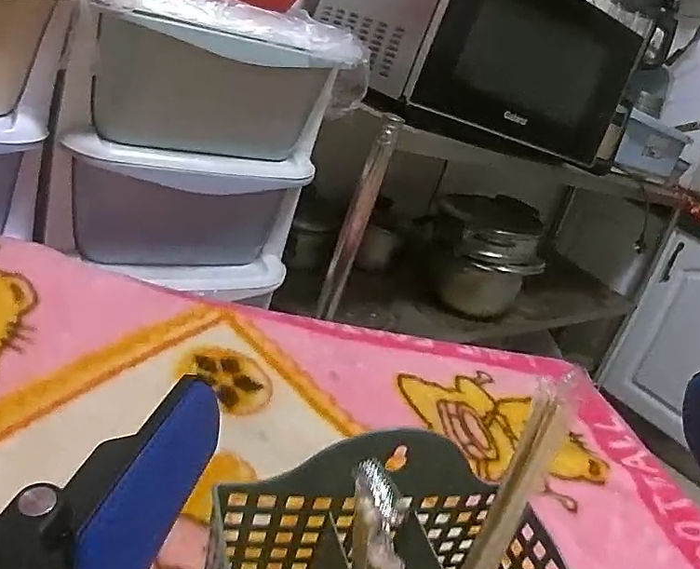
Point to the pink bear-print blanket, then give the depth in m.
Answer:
(5,377), 0.405 m

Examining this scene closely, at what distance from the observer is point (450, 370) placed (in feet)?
2.148

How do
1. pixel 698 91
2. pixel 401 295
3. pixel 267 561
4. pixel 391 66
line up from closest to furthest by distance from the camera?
pixel 267 561
pixel 391 66
pixel 401 295
pixel 698 91

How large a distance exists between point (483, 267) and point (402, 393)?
54.5 centimetres

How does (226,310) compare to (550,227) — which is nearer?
(226,310)

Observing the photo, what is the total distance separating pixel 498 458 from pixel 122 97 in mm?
543

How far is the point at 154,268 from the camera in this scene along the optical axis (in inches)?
28.32

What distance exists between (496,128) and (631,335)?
3.667 ft

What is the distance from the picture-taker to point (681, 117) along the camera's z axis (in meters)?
1.684

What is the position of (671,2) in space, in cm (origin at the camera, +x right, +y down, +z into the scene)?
(66.4, -59.1, 96.3)

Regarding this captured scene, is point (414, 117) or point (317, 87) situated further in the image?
point (414, 117)

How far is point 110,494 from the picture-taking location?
80mm

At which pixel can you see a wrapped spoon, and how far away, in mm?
[377, 537], 174 mm

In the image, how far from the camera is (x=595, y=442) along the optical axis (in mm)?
595

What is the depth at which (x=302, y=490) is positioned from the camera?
268 millimetres

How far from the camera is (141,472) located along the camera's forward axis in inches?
3.52

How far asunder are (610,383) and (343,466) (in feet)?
5.512

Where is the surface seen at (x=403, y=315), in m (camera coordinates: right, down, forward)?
(0.099, 0.057, 1.067)

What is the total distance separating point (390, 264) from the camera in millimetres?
1198
